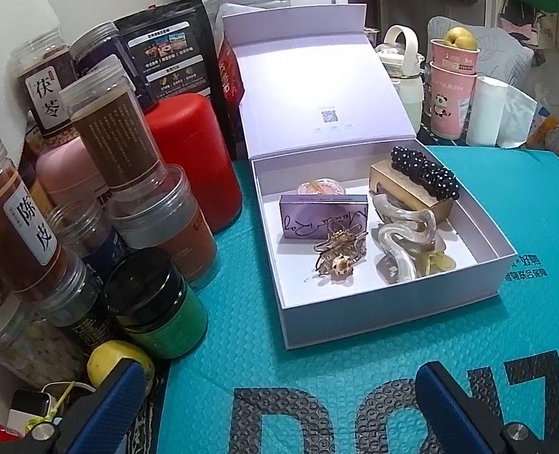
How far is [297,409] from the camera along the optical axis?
22.4 centimetres

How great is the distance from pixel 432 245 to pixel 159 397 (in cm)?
28.5

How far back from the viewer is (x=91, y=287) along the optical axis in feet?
0.78

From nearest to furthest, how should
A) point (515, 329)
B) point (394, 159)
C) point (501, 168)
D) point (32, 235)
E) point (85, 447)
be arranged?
point (85, 447) < point (32, 235) < point (515, 329) < point (394, 159) < point (501, 168)

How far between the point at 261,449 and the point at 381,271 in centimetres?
20.0

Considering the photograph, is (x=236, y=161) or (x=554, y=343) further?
(x=236, y=161)

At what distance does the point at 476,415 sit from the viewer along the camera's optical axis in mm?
65

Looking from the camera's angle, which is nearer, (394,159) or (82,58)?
(82,58)

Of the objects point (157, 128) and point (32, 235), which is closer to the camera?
point (32, 235)

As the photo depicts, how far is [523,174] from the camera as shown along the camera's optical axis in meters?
0.42

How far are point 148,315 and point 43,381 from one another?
0.468 ft

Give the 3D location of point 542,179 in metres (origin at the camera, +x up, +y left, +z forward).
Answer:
(0.093, -0.425, 0.406)

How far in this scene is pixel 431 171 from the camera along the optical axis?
1.086 feet

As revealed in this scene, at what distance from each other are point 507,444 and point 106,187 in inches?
12.73

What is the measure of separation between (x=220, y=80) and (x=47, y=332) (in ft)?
1.25

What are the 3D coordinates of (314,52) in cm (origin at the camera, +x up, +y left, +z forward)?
(26.7, -5.3, 44.9)

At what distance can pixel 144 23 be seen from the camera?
33.2 cm

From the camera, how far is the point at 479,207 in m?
0.29

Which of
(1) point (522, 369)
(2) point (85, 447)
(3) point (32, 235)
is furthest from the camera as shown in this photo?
(1) point (522, 369)

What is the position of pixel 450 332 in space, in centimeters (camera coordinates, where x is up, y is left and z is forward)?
(-9.1, -15.3, 25.4)

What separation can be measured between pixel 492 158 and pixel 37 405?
0.68 metres

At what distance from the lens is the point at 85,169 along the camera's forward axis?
10.50 inches

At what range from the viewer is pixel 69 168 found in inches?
10.31
